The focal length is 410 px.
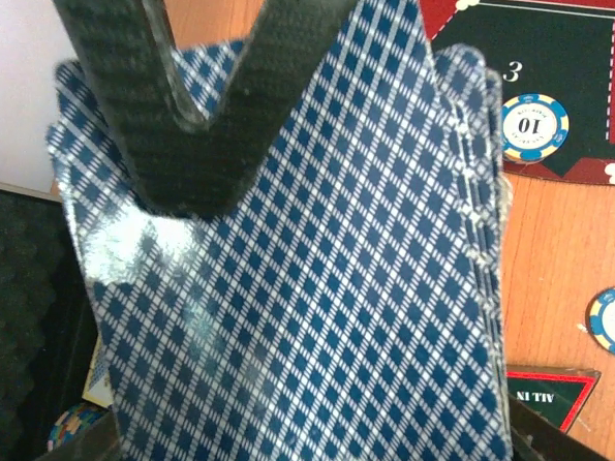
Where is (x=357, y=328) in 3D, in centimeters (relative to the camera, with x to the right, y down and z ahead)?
(0.8, 1.5, 6.4)

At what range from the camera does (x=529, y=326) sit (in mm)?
237

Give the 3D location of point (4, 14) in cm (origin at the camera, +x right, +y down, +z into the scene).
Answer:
(-25.3, -18.0, 33.9)

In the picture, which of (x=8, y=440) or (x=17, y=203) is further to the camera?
(x=8, y=440)

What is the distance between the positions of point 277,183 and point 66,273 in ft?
1.00

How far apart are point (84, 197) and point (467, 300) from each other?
6.1 cm

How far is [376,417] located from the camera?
2.47 inches

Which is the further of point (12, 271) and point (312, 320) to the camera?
point (12, 271)

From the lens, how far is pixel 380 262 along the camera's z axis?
0.06 m

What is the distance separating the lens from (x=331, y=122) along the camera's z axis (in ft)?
0.21

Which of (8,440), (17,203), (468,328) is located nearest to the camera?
(468,328)

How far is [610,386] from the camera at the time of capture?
219 millimetres

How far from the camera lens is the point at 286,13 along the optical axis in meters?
0.05

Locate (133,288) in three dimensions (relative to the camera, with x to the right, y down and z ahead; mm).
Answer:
(-27, 9, 64)

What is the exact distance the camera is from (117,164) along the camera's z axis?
6.4 cm

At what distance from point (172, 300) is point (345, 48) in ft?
0.16

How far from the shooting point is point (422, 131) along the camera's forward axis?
6.2cm

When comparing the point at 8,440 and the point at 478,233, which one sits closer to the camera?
the point at 478,233

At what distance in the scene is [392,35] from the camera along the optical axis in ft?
0.20

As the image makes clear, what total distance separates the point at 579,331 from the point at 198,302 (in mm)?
242

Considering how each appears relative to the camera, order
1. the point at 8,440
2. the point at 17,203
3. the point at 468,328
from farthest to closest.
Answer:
1. the point at 8,440
2. the point at 17,203
3. the point at 468,328

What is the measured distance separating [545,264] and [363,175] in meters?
0.22
